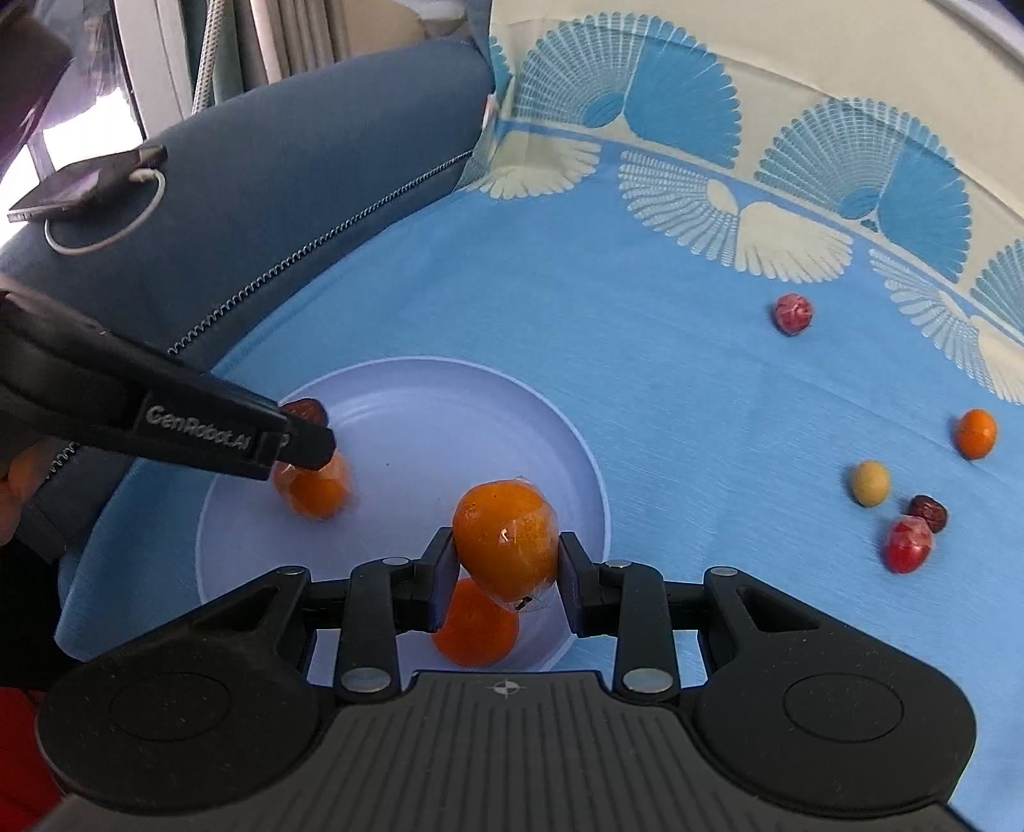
Q1. I'm about to grab the wrapped orange. How wide is it?
A1. 2.9 cm

Q2. How long would a straight line from the wrapped orange at (506, 535) to the plate at (448, 436) be?
(1) 7.7 cm (2) 41.2 cm (3) 13.4 cm (4) 23.5 cm
A2. 3

Q3. Which is farther out, the plate or the wrapped orange?
(1) the plate (2) the wrapped orange
A3. 1

